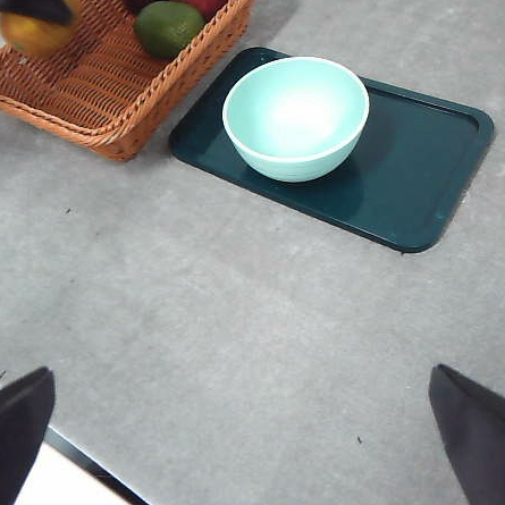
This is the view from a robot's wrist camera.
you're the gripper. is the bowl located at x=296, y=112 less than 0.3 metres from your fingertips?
No.
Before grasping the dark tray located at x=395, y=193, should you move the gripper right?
Yes.
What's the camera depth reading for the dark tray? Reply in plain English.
I'd estimate 0.433 metres.
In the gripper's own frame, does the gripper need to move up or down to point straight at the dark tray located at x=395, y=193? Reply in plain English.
Move down.
